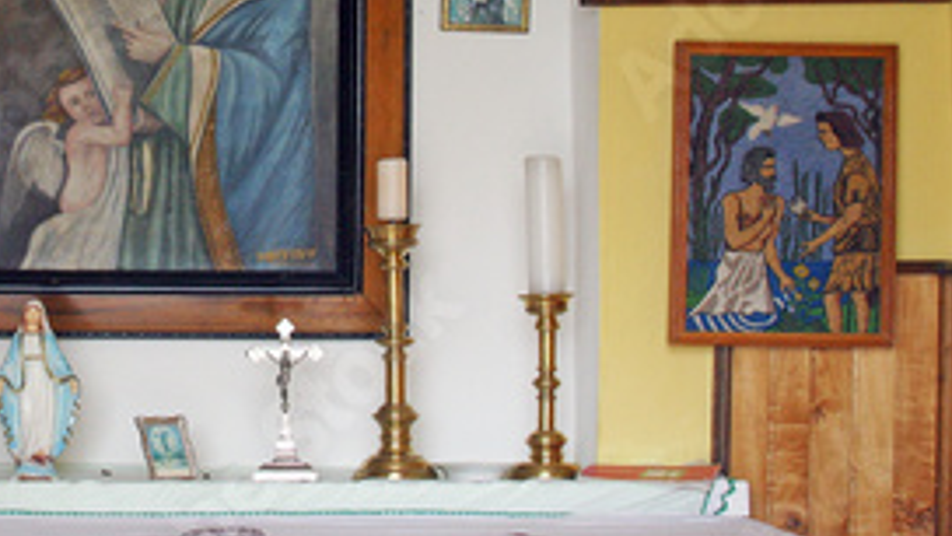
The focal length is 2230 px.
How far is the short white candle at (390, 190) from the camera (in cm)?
524.2
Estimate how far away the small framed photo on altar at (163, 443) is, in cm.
514.1
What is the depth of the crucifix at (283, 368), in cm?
514.3
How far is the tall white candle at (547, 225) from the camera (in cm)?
521.9
